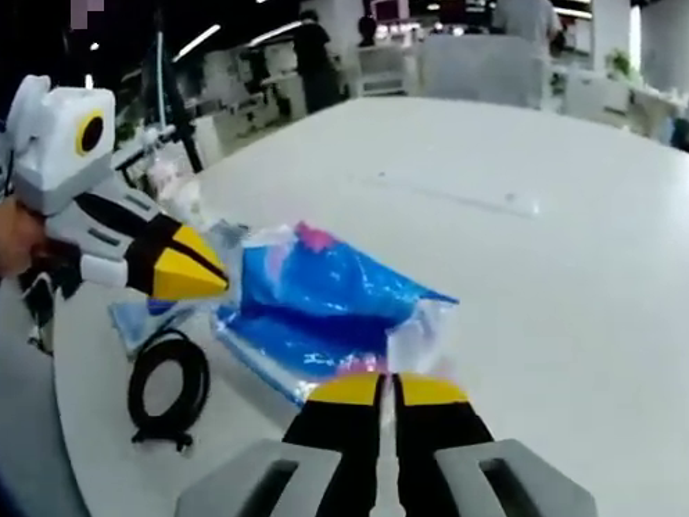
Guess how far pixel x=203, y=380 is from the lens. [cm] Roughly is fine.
I'd estimate 21 cm.
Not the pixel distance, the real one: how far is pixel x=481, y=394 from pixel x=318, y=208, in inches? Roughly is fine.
Straight line: 12 in.
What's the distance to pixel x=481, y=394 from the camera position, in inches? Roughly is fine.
Its depth is about 7 in.
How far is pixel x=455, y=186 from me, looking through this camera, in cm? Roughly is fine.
Maybe 38 cm.
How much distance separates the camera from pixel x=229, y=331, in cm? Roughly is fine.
Around 17 cm.
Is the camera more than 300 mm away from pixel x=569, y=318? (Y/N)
N
